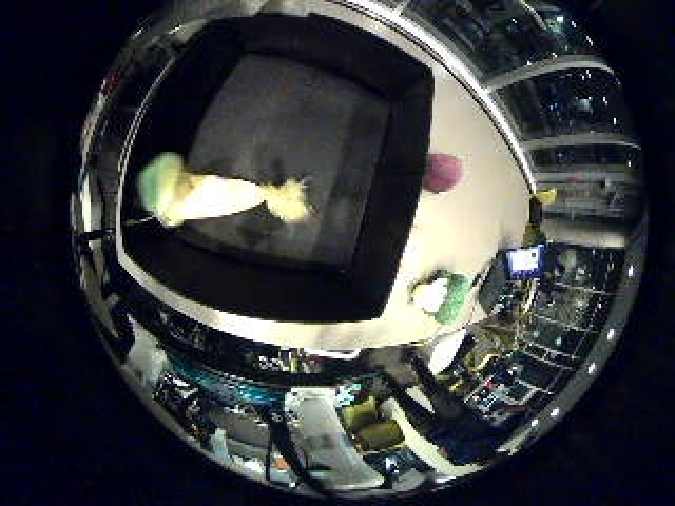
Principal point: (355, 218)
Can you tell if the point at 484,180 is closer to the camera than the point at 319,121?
no
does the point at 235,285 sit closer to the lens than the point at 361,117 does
yes
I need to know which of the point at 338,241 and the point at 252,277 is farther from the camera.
the point at 338,241
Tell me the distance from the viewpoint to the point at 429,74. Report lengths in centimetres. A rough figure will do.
20 cm
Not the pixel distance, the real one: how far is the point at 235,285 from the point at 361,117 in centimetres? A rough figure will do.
36 cm
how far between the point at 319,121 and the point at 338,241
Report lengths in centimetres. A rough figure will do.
23 cm
